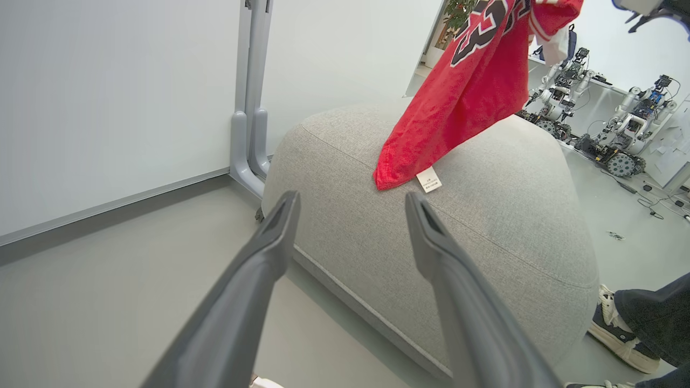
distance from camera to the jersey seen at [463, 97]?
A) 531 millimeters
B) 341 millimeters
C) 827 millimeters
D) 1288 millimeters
B

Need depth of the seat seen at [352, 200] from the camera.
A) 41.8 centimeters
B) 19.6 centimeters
A

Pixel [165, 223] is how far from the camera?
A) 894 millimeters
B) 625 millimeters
B

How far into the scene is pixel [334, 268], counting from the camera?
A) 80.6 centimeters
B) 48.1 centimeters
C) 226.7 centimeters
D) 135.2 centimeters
B

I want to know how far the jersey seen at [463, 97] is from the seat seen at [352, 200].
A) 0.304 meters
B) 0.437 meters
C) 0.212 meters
C

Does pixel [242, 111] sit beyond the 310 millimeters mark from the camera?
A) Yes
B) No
A

